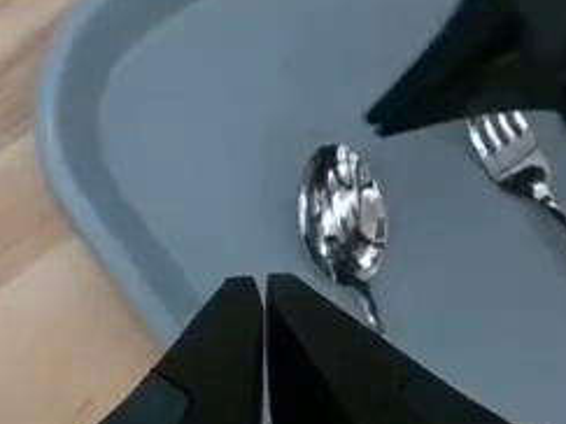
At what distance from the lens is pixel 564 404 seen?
30.4 centimetres

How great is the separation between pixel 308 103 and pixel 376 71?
3.2cm

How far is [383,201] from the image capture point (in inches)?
12.00

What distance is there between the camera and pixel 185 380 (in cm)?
7.3

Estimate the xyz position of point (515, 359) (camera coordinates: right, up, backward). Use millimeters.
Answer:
(87, -56, -304)

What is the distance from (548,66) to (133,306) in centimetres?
16.3

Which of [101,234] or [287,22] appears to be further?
[287,22]

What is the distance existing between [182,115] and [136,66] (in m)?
0.027

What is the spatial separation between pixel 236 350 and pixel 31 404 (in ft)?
0.706

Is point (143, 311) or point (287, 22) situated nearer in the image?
point (143, 311)

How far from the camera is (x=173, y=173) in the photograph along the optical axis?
29.2cm

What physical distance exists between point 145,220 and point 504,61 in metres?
0.139

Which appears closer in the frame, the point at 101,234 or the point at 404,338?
the point at 101,234

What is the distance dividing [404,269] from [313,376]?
0.746ft

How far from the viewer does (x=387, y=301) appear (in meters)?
0.299

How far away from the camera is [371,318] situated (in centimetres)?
29.5

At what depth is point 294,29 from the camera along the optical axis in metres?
0.311

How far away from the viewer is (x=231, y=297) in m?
0.098

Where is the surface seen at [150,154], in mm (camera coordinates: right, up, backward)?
(-53, 22, -291)

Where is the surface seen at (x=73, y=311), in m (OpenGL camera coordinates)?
(-0.079, -0.037, -0.277)

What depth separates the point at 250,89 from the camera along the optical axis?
0.995 feet
